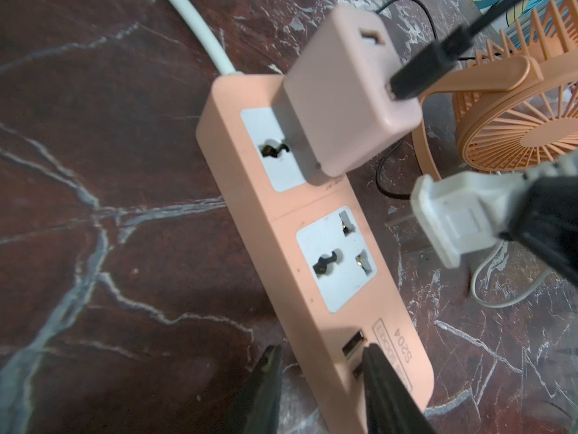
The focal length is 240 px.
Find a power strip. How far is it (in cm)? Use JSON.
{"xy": [311, 246], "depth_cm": 9.9}
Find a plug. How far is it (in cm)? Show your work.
Location: (340, 116)
Opposite edges: (278, 120), (400, 61)
Size in pixels = sqrt((400 - 278)^2 + (120 - 61)^2) = 136 px
True size ≈ 5.0 cm
Distance from the camera = focal length * true size / size in pixels = 240 * 5.0 / 136 = 8.8 cm
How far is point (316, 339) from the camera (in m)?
0.09
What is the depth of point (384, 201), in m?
0.18
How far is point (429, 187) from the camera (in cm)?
7.8
